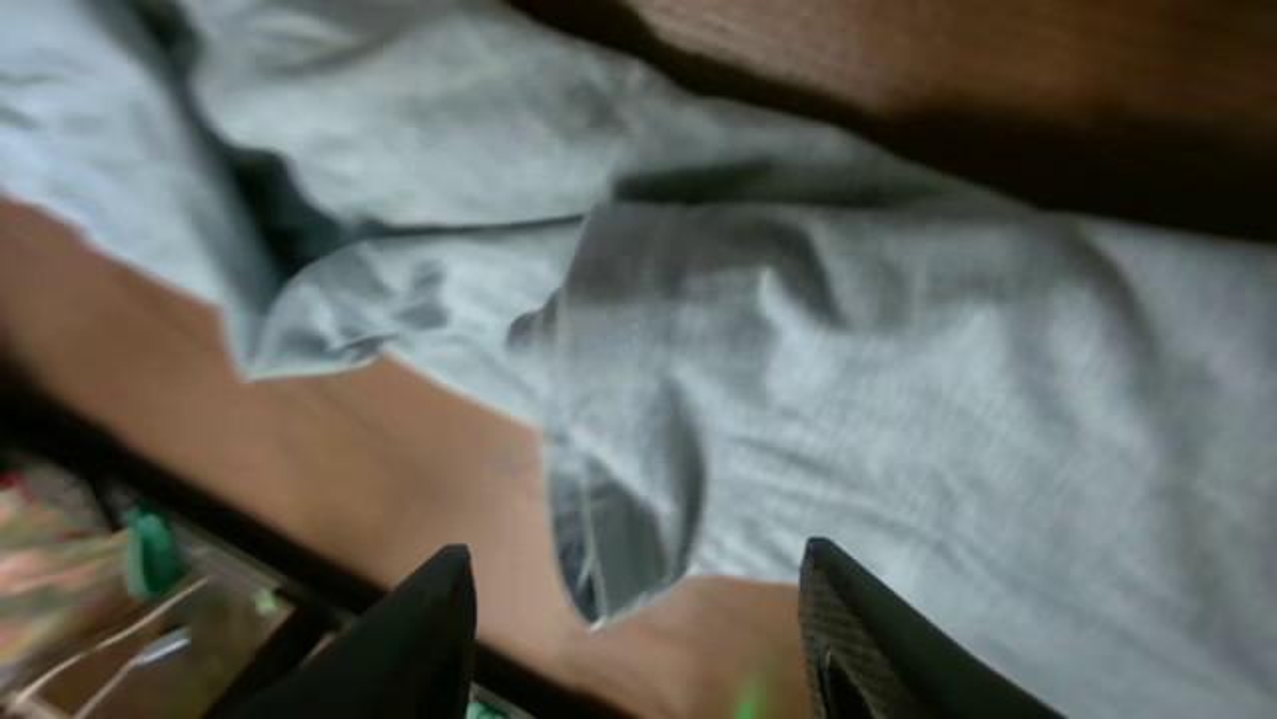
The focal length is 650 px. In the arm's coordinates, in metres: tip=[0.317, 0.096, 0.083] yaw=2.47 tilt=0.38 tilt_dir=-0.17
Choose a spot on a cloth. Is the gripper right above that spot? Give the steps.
Cloth: pixel (813, 346)
Spot straight below the gripper: (720, 381)
Error right in the image ≈ 0.017 m
Error up in the image ≈ 0.011 m
Image right, in the arm's axes = (cos(yaw), sin(yaw)) = (cos(2.47), sin(2.47)) = (-0.783, 0.622)
Image up, in the arm's axes = (-sin(yaw), cos(yaw)) = (-0.622, -0.783)
Move = error right × image right + error up × image up = 0.017 × (-0.783, 0.622) + 0.011 × (-0.622, -0.783) = (-0.020, 0.002) m
Target = tip + move = (0.317, 0.096) + (-0.020, 0.002) = (0.297, 0.098) m
Length of the move = √((-0.020)² + 0.002²) = 0.02010 m
Lined up (within 0.02 m)? 0.02010 ≥ 0.02, so no
